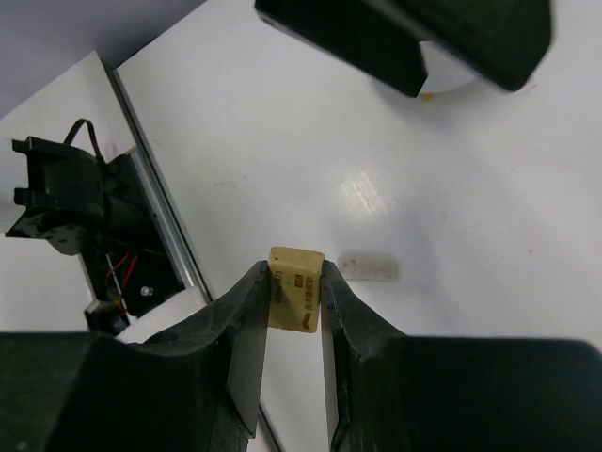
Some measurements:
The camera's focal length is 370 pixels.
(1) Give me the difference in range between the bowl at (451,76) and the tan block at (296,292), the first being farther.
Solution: 197 mm
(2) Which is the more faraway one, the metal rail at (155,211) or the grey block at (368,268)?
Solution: The metal rail
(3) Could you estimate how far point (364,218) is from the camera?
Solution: 368 mm
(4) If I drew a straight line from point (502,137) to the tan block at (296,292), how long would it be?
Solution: 305 mm
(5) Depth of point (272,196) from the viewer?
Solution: 404 mm
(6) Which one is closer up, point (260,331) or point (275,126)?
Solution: Point (260,331)
